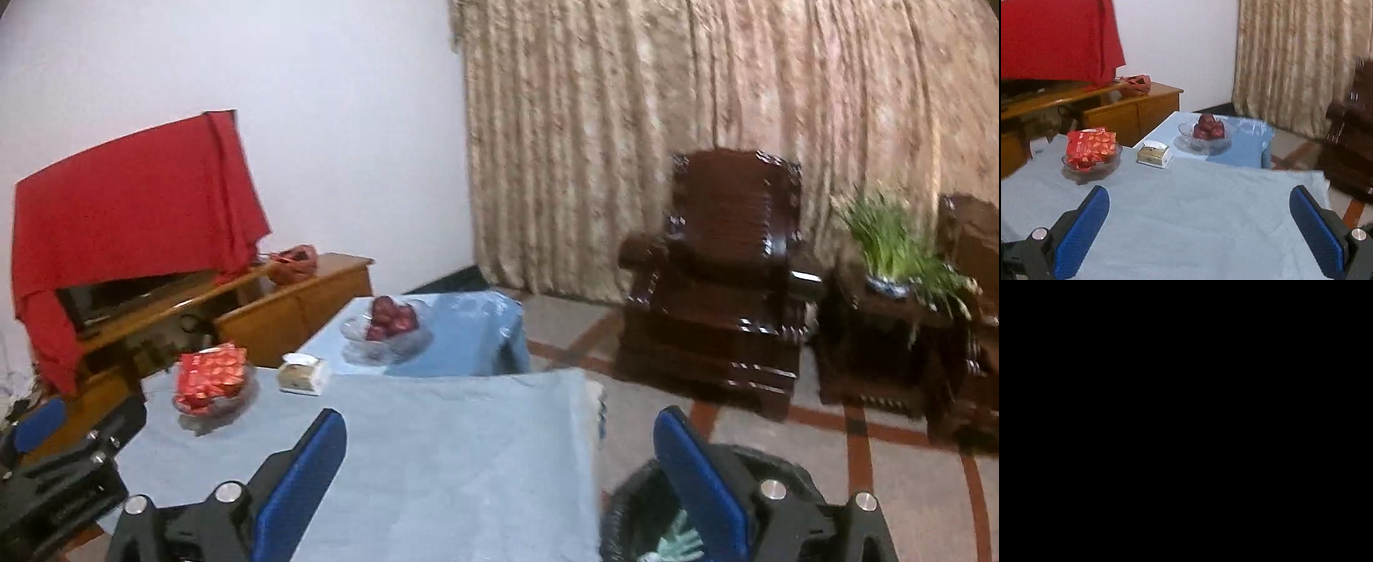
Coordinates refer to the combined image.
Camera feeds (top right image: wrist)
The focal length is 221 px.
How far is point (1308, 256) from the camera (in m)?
0.444
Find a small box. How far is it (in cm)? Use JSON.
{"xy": [1153, 156], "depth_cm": 84.8}
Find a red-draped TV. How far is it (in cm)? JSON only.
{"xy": [1037, 35], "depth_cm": 102.5}
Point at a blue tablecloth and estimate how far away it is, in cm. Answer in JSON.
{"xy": [1191, 244], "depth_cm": 51.5}
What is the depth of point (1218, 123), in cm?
103.0
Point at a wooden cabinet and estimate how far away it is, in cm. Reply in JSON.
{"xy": [1126, 111], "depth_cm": 151.9}
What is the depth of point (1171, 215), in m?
0.618
